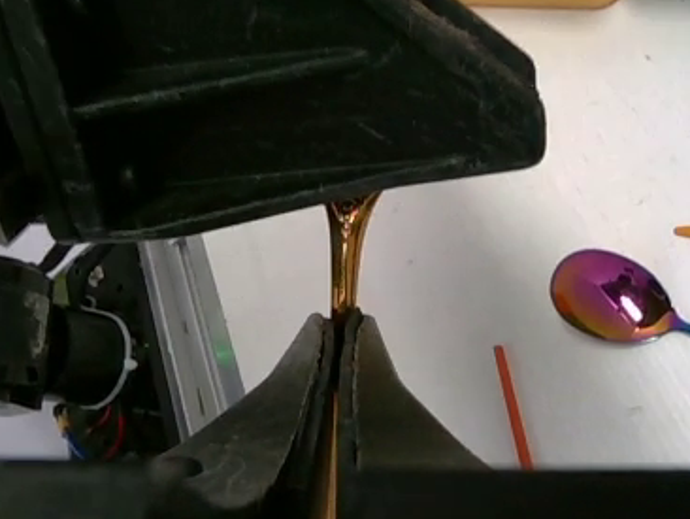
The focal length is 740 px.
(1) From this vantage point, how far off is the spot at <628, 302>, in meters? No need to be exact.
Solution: 0.32 meters
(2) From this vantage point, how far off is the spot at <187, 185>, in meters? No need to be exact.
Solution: 0.13 meters
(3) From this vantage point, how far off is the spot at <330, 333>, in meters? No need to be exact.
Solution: 0.13 meters
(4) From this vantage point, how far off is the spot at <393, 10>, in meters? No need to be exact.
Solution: 0.11 meters
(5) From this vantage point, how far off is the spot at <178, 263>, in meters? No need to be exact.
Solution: 0.53 meters
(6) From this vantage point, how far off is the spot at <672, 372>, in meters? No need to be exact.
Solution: 0.32 meters
